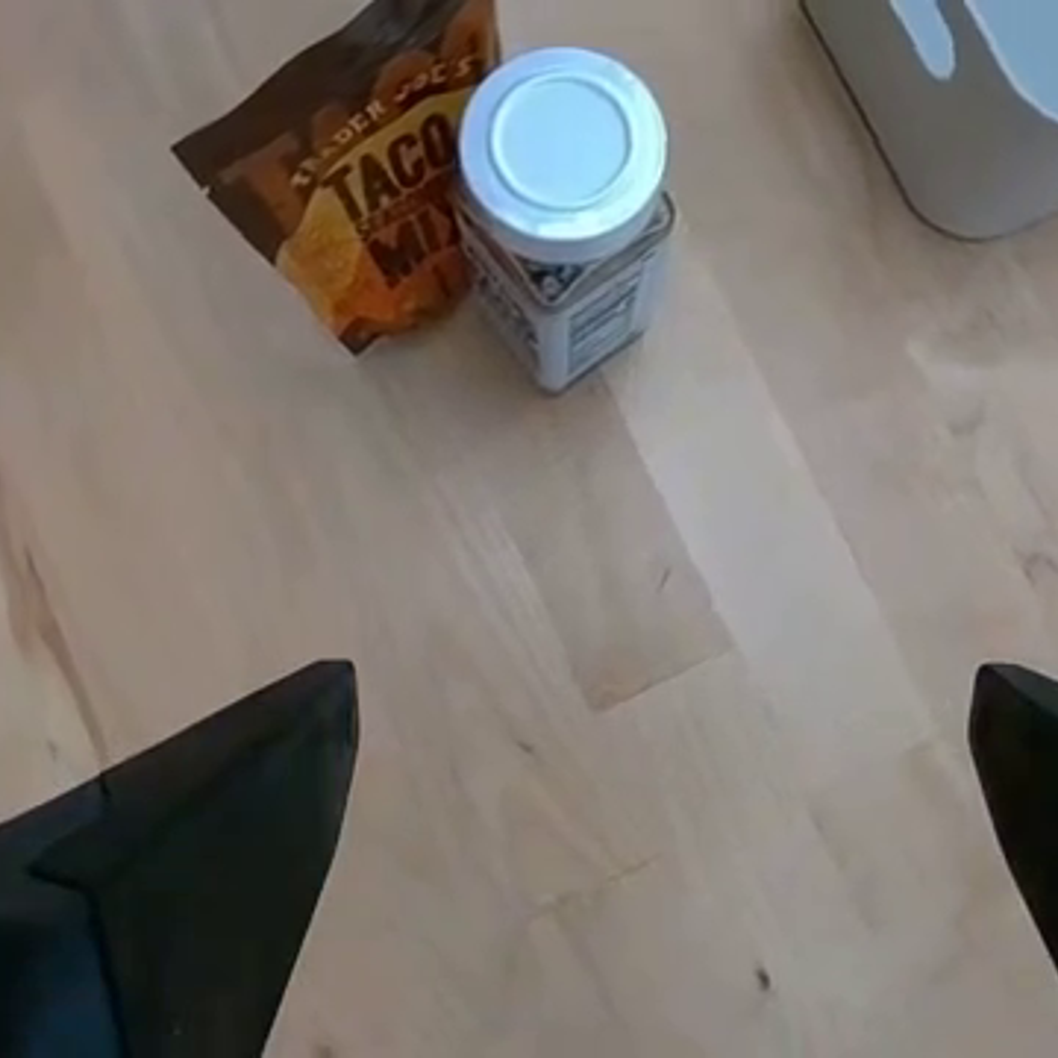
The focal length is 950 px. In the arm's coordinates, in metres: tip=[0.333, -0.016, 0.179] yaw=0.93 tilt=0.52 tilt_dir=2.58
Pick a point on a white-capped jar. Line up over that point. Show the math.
White-capped jar: at (565, 207)
Where the gripper would land: (638, 687)
Error right in the picture ~ -0.016 m
Error up in the picture ~ 0.100 m
Picture right, in the arm's axes = (cos(yaw), sin(yaw)) = (cos(0.93), sin(0.93)) = (0.598, 0.802)
Picture up, in the arm's axes = (-sin(yaw), cos(yaw)) = (-0.802, 0.598)
Move = error right * picture right + error up * picture up = -0.016 * (0.598, 0.802) + 0.100 * (-0.802, 0.598) = (-0.090, 0.047) m
Goal = tip + move = (0.333, -0.016) + (-0.090, 0.047) = (0.243, 0.031) m
Length of the move = sqrt((-0.090)**2 + 0.047**2) = 0.102 m
Already lined up (within 0.02 m)? 0.102 >= 0.02, so no
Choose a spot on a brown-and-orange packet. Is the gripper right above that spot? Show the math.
Brown-and-orange packet: at (324, 163)
Where the gripper would land: (638, 687)
Error right in the picture ~ -0.071 m
Error up in the picture ~ 0.117 m
Picture right, in the arm's axes = (cos(yaw), sin(yaw)) = (cos(0.93), sin(0.93)) = (0.598, 0.802)
Picture up, in the arm's axes = (-sin(yaw), cos(yaw)) = (-0.802, 0.598)
Move = error right * picture right + error up * picture up = -0.071 * (0.598, 0.802) + 0.117 * (-0.802, 0.598) = (-0.136, 0.013) m
Goal = tip + move = (0.333, -0.016) + (-0.136, 0.013) = (0.197, -0.003) m
Length of the move = sqrt((-0.136)**2 + 0.013**2) = 0.137 m
Lined up (within 0.02 m)? 0.137 >= 0.02, so no
